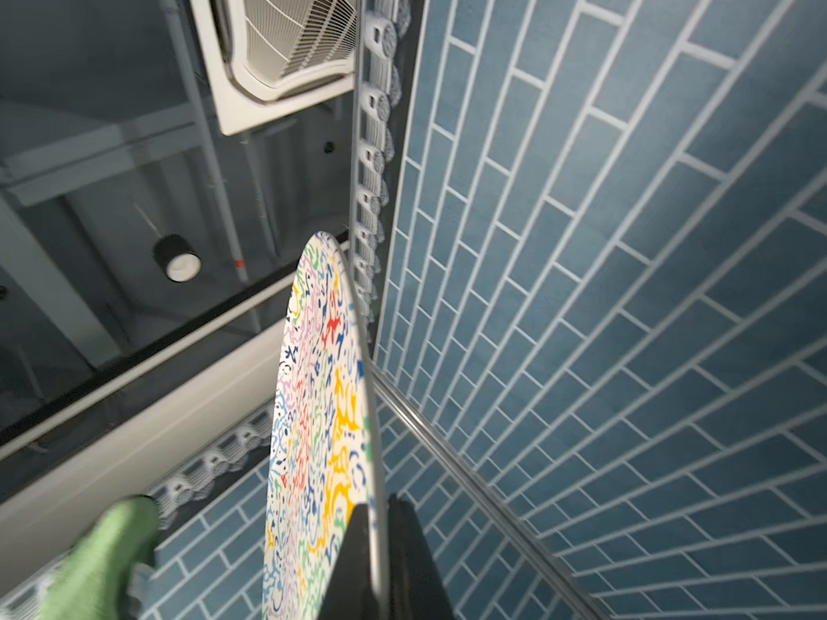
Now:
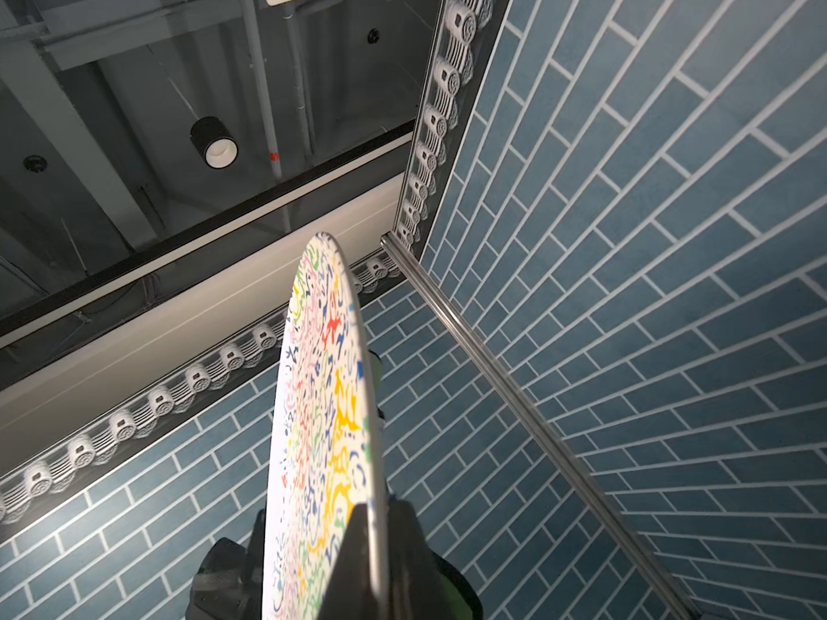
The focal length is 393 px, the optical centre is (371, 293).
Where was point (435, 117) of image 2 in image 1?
[363, 232]
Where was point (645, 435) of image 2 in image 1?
[609, 531]
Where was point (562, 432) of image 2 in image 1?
[535, 532]
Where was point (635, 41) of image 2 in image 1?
[506, 170]
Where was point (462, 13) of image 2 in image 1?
[368, 148]
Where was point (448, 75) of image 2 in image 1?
[367, 198]
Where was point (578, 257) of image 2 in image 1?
[507, 354]
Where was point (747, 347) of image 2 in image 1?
[671, 437]
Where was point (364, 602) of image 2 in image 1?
on the gripper
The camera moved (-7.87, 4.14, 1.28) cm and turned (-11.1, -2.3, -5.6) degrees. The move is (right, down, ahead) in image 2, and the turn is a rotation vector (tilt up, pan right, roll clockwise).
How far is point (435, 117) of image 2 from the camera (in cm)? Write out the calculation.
Same point in image 1: (363, 232)
Lens distortion: small, but non-square pixels can throw off triangulation
Estimated depth ≈ 67.1 cm
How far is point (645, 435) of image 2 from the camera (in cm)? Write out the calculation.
Same point in image 1: (609, 531)
Lens distortion: small, but non-square pixels can throw off triangulation
Estimated depth ≈ 62.5 cm
